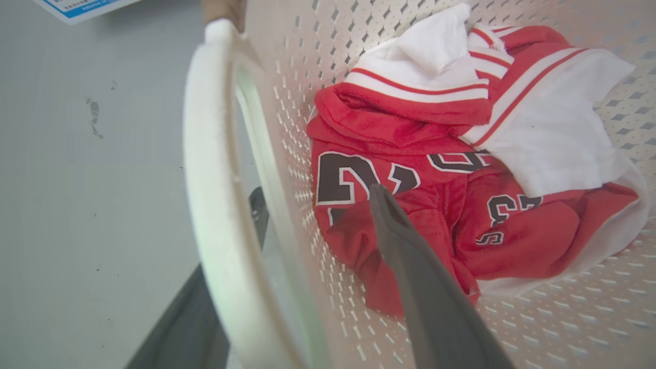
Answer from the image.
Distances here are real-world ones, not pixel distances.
1. distance from the spot at pixel (125, 34) to the spot at pixel (167, 66)? A rough figure will do.
about 0.06m
2. Any idea how far the spot at pixel (163, 287) is from the spot at pixel (89, 327)? A rough figure will do.
about 0.08m
3. In this picture, how far from the camera is the spot at pixel (167, 66)? A rough figure will do.
about 0.25m
4. If I'm looking through this camera, how far away is the spot at pixel (492, 124)? A rough figure will do.
about 0.19m
5. Not the pixel distance, the real one: how far is the spot at pixel (592, 19) from the spot at pixel (492, 124)? A rough figure will do.
about 0.12m
